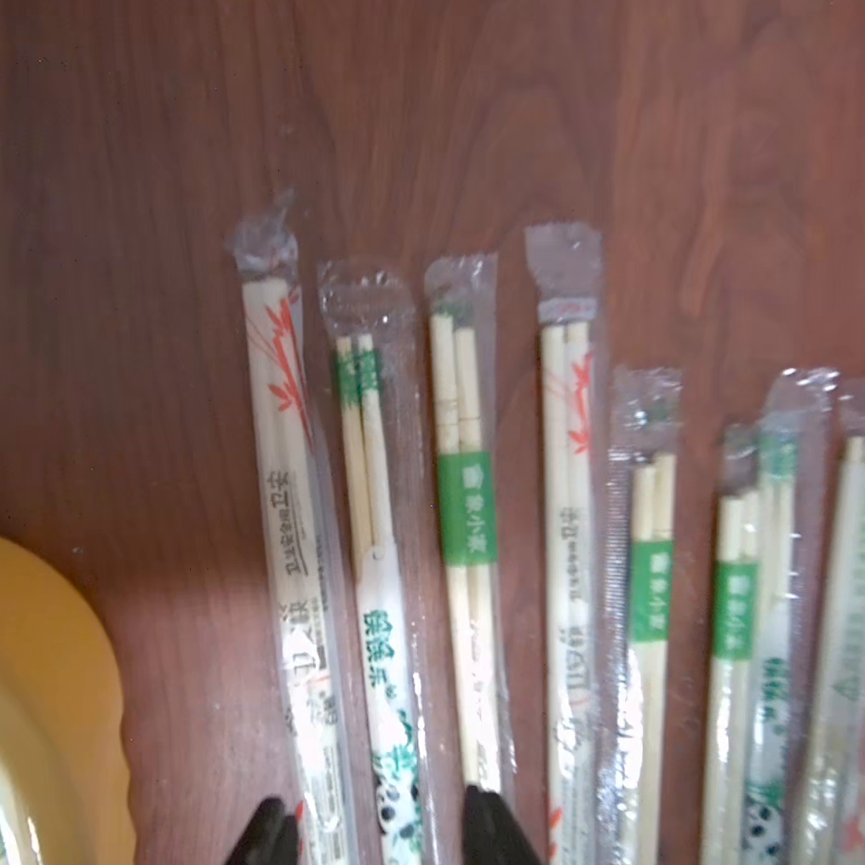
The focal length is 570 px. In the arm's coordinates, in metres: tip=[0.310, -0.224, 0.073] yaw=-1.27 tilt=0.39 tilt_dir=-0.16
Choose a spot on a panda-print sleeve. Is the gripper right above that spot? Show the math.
Panda-print sleeve: pixel (380, 634)
Going straight down, the gripper lands at: (348, 656)
Offset right in the image ≈ 0.008 m
Offset up in the image ≈ 0.006 m
Image right, in the arm's axes = (cos(yaw), sin(yaw)) = (cos(-1.27), sin(-1.27)) = (0.296, -0.955)
Image up, in the arm's axes = (-sin(yaw), cos(yaw)) = (0.955, 0.296)
Move = offset right · image right + offset up · image up = 0.008 · (0.296, -0.955) + 0.006 · (0.955, 0.296) = (0.008, -0.006) m
Goal = tip + move = (0.310, -0.224) + (0.008, -0.006) = (0.318, -0.230) m
Distance to move = √(0.008² + (-0.006)²) = 0.010 m
Lined up (within 0.02 m)? 0.010 < 0.02, so yes
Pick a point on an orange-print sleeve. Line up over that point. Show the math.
Orange-print sleeve: pixel (287, 528)
Going straight down, the gripper lands at: (348, 656)
Offset right in the image ≈ -0.016 m
Offset up in the image ≈ 0.033 m
Image right, in the arm's axes = (cos(yaw), sin(yaw)) = (cos(-1.27), sin(-1.27)) = (0.296, -0.955)
Image up, in the arm's axes = (-sin(yaw), cos(yaw)) = (0.955, 0.296)
Move = offset right · image right + offset up · image up = -0.016 · (0.296, -0.955) + 0.033 · (0.955, 0.296) = (0.027, 0.025) m
Goal = tip + move = (0.310, -0.224) + (0.027, 0.025) = (0.337, -0.199) m
Distance to move = √(0.027² + 0.025²) = 0.037 m
Lined up before moving (within 0.02 m)? 0.037 ≥ 0.02, so no
